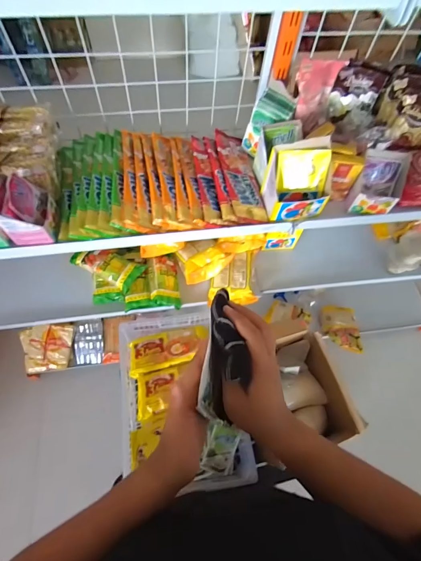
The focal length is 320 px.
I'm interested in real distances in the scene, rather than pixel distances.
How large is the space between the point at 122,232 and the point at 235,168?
0.284m

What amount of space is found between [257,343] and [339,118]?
0.635 meters

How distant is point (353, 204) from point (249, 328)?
0.458m

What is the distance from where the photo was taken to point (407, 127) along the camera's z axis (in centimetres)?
66.7

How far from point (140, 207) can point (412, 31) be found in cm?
69.7

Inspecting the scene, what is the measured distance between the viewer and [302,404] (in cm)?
86.5

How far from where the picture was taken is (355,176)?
24.62 inches

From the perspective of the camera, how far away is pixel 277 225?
2.175ft

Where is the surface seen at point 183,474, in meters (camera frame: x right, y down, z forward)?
(-0.025, 0.180, 0.294)

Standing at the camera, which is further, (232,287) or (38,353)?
(38,353)

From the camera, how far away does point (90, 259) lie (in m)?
0.880

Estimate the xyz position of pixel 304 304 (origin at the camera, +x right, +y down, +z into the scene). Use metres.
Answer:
(0.420, 0.107, 1.418)

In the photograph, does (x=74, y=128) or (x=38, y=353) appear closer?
(x=74, y=128)

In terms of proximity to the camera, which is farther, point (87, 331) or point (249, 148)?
point (87, 331)

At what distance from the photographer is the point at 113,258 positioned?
89.2 centimetres

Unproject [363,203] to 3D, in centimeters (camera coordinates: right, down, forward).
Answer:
(31.1, -15.7, 64.2)

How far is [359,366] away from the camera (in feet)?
7.486

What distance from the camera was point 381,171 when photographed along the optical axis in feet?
2.092

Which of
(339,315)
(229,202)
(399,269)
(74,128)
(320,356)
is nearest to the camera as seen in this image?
(229,202)

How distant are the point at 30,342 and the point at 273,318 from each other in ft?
3.119

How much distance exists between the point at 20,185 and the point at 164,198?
25.2 centimetres

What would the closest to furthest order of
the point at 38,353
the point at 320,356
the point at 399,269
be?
1. the point at 320,356
2. the point at 399,269
3. the point at 38,353

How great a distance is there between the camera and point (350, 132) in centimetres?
71.8
